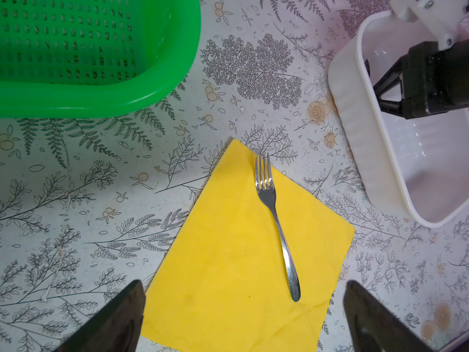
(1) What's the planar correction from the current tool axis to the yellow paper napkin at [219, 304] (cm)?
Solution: Left: 2.6 centimeters, down: 13.0 centimeters
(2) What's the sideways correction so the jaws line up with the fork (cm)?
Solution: Right: 2.4 centimeters
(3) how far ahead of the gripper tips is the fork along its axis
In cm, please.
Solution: Approx. 15.8 centimeters
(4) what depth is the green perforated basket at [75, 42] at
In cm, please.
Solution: Approx. 19.7 centimeters
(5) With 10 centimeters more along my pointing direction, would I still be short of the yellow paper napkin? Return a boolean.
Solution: False
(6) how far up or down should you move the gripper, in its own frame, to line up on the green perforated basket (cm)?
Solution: Up: 9.6 centimeters
